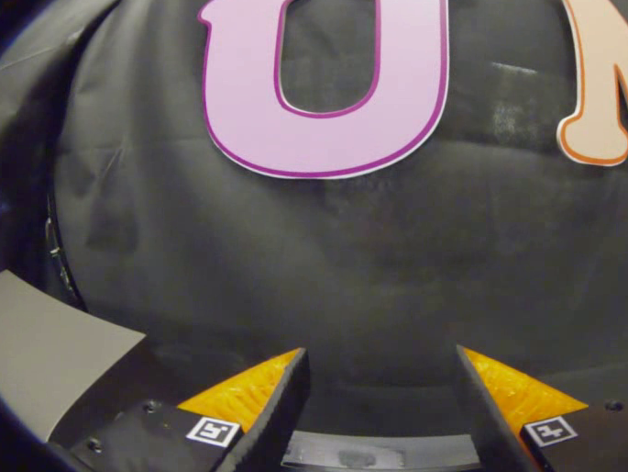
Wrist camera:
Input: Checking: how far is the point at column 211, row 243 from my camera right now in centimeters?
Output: 29.8 cm.
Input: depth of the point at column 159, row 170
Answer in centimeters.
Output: 29.0 cm.
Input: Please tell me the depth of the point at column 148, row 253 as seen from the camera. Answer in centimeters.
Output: 32.8 cm.
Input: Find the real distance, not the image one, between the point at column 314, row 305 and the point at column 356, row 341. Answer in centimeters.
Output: 6.2 cm.
